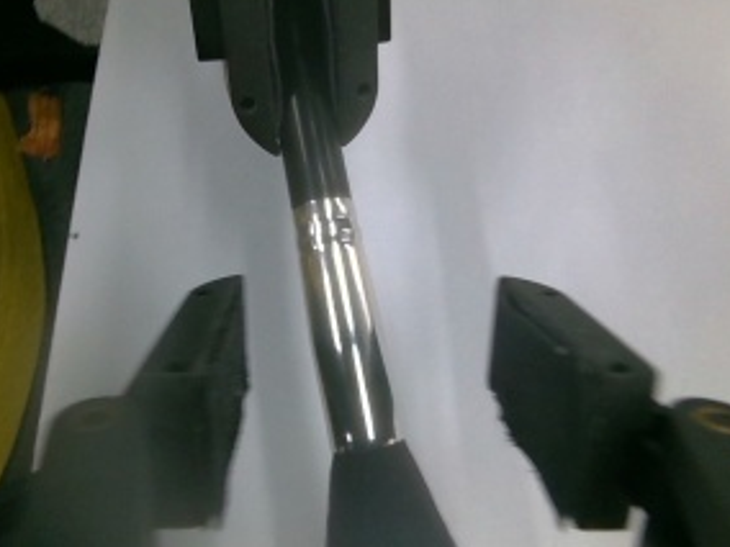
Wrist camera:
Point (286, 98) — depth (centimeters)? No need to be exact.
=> I'd say 11 cm.
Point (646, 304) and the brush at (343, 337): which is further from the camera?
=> Point (646, 304) is deeper.
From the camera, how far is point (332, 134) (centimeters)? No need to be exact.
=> It's roughly 11 cm from the lens.
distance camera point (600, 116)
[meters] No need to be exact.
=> It's 0.20 m away.
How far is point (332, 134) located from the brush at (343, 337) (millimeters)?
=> Best guess: 42 mm.
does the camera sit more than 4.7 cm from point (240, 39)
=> yes
